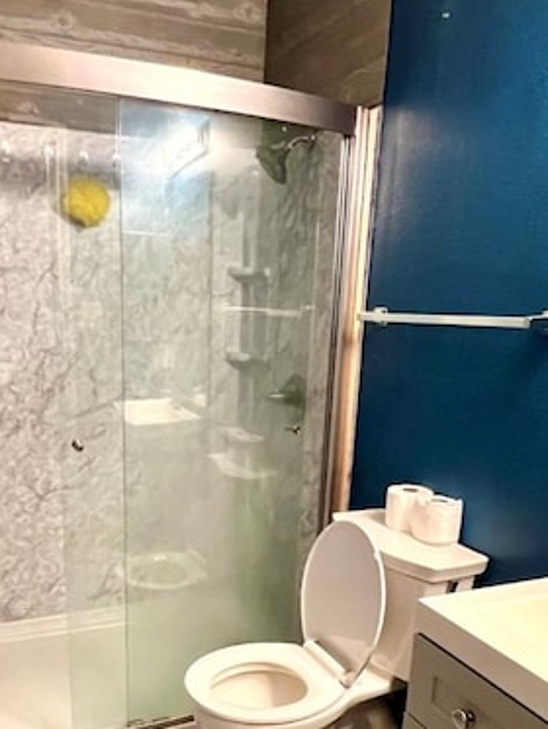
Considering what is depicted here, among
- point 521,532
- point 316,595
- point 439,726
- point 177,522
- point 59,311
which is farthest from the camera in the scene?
point 59,311

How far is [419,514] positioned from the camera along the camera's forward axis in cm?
174

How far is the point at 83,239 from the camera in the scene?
2517 mm

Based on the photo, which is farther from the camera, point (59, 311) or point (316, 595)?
point (59, 311)

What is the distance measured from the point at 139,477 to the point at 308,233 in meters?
0.97

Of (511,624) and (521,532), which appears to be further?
(521,532)

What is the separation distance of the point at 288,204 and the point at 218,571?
1254mm

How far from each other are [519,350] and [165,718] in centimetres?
155

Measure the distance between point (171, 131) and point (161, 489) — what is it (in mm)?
1086

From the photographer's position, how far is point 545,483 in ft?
5.00

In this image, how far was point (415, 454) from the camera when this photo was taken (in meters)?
1.93

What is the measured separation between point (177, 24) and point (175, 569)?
6.17 feet

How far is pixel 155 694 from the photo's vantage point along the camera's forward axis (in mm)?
2012

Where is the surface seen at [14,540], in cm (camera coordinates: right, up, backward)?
(-107, -73, -255)

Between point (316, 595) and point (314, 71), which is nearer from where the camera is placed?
point (316, 595)

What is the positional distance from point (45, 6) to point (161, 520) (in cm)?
169

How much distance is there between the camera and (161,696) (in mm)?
2020

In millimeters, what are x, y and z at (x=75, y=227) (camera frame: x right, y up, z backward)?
(-747, 474, -2544)

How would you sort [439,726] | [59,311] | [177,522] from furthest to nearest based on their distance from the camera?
[59,311] → [177,522] → [439,726]

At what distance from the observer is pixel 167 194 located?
2194mm

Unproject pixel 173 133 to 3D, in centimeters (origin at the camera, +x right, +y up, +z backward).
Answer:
(-31, 64, -210)

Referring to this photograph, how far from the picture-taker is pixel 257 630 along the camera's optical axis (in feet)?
7.38

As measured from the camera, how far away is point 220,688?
5.63 feet
